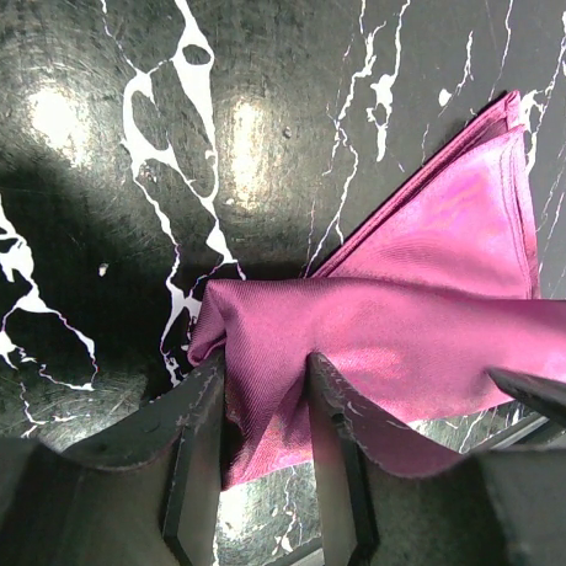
(1) Is the napkin seen at <420, 319> beyond where the jaws end up after a 0.4 inches advance along their pointing direction?
Solution: yes
(2) Is the arm lined up on the napkin seen at <420, 319>, give or take 1 inch?
Solution: no
